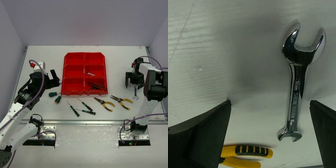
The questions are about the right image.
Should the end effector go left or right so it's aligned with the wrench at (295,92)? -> The answer is right.
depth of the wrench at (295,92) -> Maybe 0.139 m.
